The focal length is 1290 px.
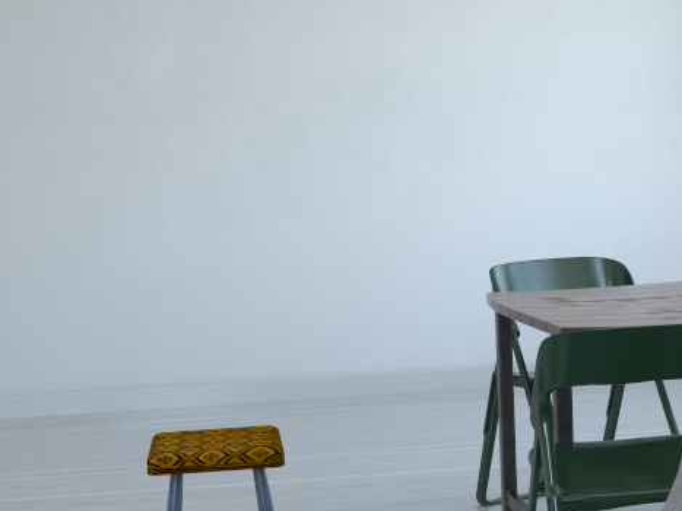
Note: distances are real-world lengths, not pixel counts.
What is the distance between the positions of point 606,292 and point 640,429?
2.23 meters

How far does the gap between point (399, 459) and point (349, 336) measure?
185cm

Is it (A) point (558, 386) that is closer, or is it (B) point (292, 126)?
(A) point (558, 386)

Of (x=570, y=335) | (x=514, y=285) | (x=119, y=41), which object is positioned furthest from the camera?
(x=119, y=41)

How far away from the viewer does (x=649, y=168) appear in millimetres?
8055

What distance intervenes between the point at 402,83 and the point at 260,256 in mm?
1351

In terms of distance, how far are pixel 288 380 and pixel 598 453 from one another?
4.45 meters

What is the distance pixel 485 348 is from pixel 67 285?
2579mm

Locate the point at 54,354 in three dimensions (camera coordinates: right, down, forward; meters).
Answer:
(-1.72, 0.59, 7.78)

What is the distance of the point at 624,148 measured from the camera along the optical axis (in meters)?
8.03

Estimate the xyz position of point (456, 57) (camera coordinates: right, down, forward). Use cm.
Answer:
(70, -120, 790)

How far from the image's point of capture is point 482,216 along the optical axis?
7.98 m

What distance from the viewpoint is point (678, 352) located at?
3096 mm

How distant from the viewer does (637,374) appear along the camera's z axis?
10.2 feet

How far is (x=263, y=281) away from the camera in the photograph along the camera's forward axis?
7.88 m

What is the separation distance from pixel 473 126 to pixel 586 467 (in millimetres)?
4696

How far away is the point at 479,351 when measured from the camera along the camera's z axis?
26.3 ft

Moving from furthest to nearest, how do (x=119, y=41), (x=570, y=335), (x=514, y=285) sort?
(x=119, y=41) → (x=514, y=285) → (x=570, y=335)

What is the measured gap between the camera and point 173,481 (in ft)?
13.0

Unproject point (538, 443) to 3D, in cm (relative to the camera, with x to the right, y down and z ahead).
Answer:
(51, 48, 332)

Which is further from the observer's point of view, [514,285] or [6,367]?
[6,367]

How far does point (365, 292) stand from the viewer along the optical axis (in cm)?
794

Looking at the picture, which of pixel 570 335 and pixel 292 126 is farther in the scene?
pixel 292 126
